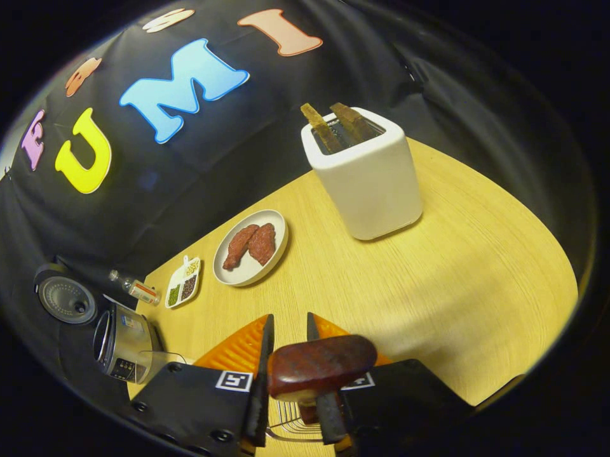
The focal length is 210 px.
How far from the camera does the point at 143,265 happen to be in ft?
2.250

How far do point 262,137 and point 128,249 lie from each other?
752mm

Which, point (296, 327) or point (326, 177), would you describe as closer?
point (326, 177)

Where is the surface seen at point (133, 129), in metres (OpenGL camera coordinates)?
(-0.529, 0.369, -0.394)

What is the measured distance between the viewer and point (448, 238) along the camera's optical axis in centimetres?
22.1

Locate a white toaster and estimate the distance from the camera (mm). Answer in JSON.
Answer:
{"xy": [369, 174], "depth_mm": 195}

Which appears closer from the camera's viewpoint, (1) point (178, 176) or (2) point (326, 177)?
(2) point (326, 177)

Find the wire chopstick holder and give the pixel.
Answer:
[286,424]

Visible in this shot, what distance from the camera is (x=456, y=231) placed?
218 mm

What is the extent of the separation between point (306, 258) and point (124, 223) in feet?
2.441

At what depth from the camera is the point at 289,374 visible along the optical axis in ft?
0.196

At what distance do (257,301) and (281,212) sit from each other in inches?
9.38

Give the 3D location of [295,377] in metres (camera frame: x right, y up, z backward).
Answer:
(-0.002, -0.065, -0.058)

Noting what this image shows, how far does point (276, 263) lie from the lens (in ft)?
1.187

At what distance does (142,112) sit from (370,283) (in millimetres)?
774

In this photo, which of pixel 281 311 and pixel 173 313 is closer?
pixel 281 311

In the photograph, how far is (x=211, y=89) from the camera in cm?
41.2

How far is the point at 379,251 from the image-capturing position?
27.0 centimetres

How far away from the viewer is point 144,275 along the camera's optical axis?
701mm

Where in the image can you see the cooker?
(124, 343)

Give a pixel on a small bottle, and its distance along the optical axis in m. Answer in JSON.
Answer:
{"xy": [135, 290], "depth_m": 0.442}

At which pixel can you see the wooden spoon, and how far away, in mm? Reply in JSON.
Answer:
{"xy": [321, 367], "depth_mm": 61}
